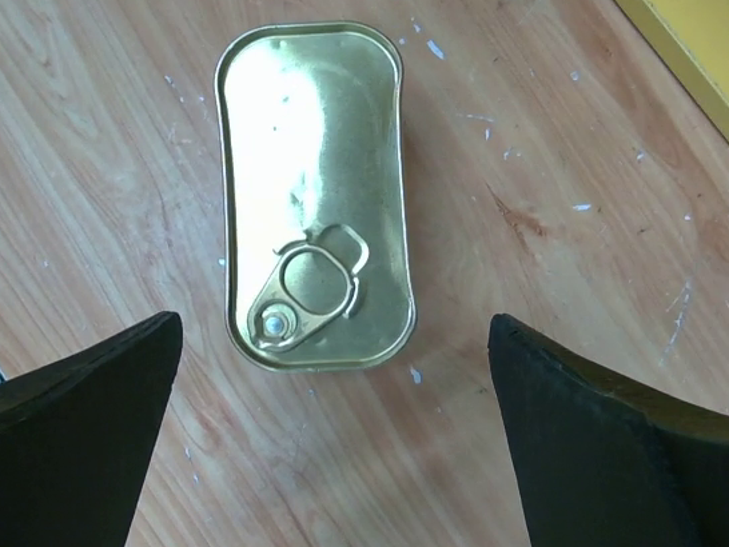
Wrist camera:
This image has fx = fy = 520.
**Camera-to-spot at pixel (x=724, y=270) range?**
The distance from the camera to the spot at pixel (x=724, y=270) is 0.198 m.

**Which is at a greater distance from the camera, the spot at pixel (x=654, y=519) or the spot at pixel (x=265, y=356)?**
In terms of distance to the camera, between the spot at pixel (x=654, y=519) and the spot at pixel (x=265, y=356) the larger belongs to the spot at pixel (x=265, y=356).

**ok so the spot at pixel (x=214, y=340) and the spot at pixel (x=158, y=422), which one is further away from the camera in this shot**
In terms of distance to the camera, between the spot at pixel (x=214, y=340) and the spot at pixel (x=158, y=422) the larger belongs to the spot at pixel (x=214, y=340).

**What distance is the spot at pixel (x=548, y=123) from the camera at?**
From the lens, the spot at pixel (x=548, y=123) is about 0.198 m away.

